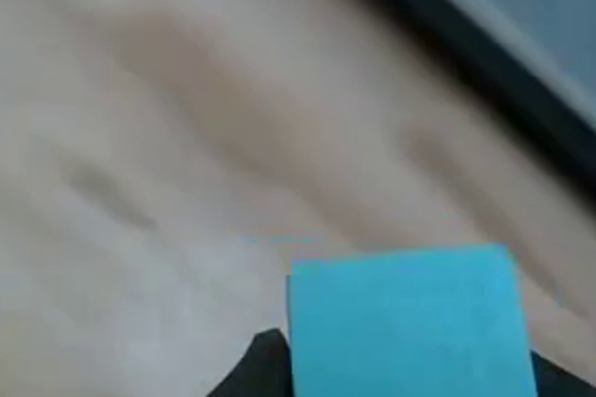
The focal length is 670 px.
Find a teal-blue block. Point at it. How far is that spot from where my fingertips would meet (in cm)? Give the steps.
Where the fingertips would meet: at (401, 369), depth ≈ 10.9 cm
Teal-blue block: at (414, 383), depth ≈ 8.1 cm
Ahead = object depth - fingertip depth = 8.1 - 10.9 = -2.8 cm
Right of the fingertips ≈ -0.1 cm
Down from the fingertips ≈ -0.3 cm
Straight-line distance = sqrt(ahead^2 + right^2 + down^2) = sqrt((-2.8)^2 + (-0.1)^2 + (-0.3)^2) = 2.8 cm
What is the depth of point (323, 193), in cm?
27.0
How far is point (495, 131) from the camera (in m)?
0.30
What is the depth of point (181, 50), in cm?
27.3
